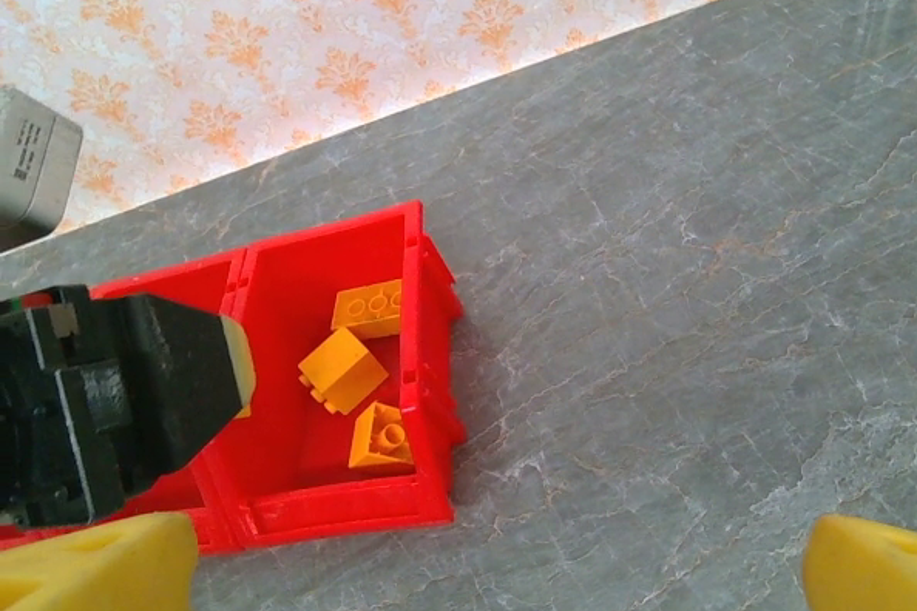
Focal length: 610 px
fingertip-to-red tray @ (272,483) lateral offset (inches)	left: 5.2
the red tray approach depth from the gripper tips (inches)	7.8
